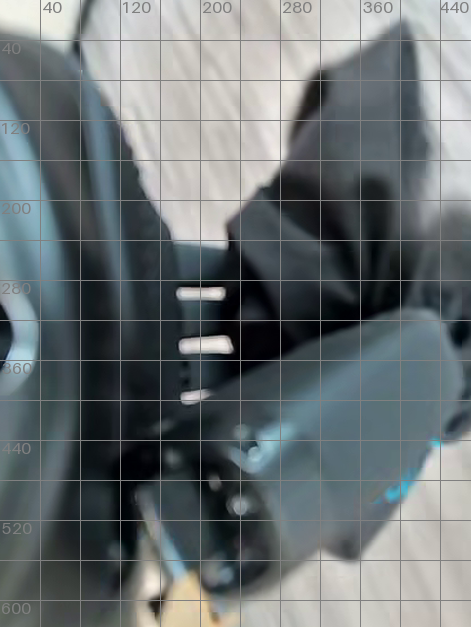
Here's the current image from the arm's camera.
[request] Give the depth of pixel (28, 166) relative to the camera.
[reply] about 0.047 m
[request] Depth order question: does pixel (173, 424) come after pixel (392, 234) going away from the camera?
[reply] no
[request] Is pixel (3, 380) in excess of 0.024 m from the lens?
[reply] yes
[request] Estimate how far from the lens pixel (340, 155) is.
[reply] about 0.108 m
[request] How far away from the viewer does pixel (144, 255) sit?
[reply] about 0.068 m
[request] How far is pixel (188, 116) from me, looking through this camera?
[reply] about 1.129 m
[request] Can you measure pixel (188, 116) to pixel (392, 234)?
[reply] about 1.214 m
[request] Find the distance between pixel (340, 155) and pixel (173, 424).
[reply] about 0.095 m
